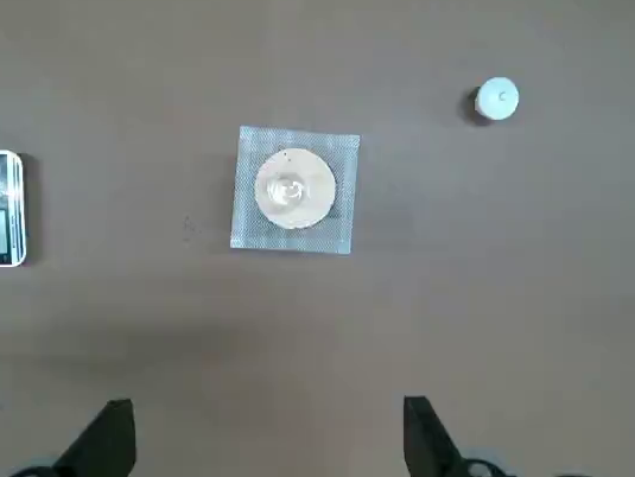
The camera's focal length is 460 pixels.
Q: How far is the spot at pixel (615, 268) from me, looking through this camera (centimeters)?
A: ~63.3 centimeters
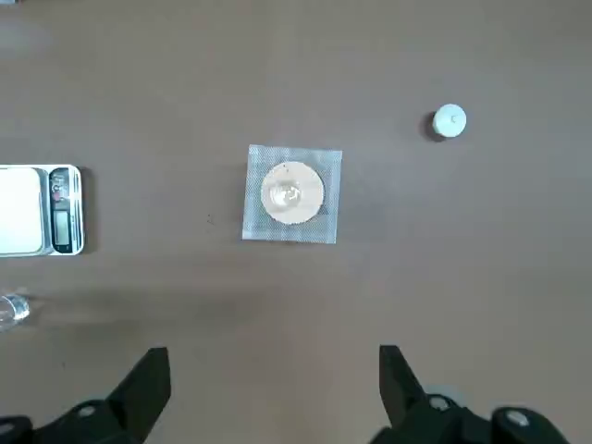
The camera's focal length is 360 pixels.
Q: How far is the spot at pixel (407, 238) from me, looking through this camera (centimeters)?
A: ~60.9 centimeters
